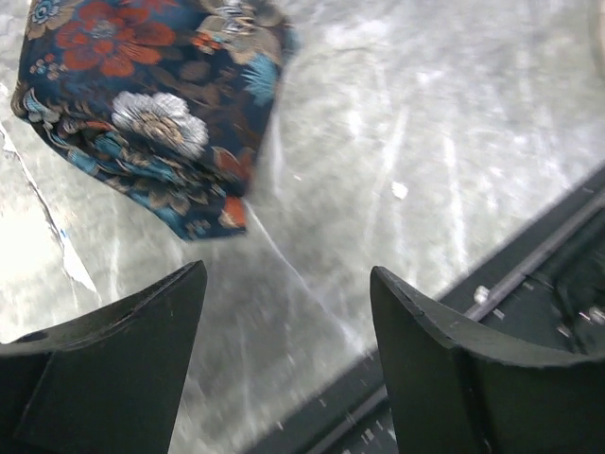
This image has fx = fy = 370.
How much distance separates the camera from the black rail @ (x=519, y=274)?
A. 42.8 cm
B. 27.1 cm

B. 27.1 cm

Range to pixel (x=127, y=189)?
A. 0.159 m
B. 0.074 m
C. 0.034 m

A. 0.159 m

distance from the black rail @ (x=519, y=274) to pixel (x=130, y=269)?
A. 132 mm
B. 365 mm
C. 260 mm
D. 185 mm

C. 260 mm

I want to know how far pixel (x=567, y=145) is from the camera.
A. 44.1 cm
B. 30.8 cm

B. 30.8 cm

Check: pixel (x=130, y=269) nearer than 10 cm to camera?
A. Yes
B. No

B. No

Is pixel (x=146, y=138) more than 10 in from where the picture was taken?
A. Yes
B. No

B. No

